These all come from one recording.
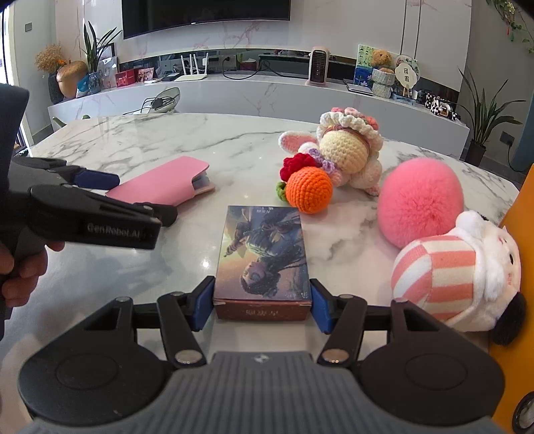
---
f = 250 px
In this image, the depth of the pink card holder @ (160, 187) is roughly 216 mm.
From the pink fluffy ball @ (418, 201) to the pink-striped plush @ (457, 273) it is 66 mm.
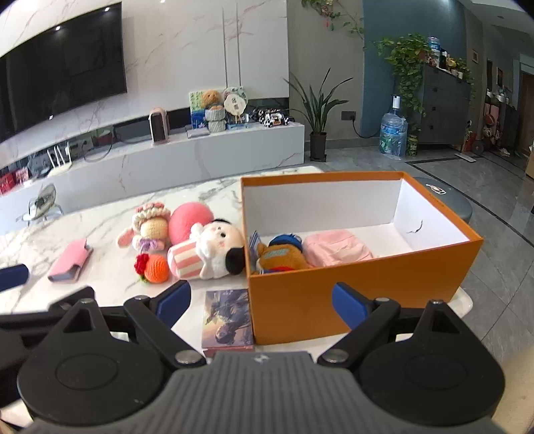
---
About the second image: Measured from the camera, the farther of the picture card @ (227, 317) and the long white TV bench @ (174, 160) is the long white TV bench.
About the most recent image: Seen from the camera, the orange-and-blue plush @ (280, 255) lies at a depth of 311 mm.
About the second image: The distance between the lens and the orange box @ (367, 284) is 222 mm.
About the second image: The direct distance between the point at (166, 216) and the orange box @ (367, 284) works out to 317 mm.
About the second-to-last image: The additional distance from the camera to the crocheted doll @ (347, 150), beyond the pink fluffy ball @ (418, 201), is 51 mm.
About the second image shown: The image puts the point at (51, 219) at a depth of 526 mm.
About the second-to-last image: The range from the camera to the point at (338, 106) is 1209 mm.
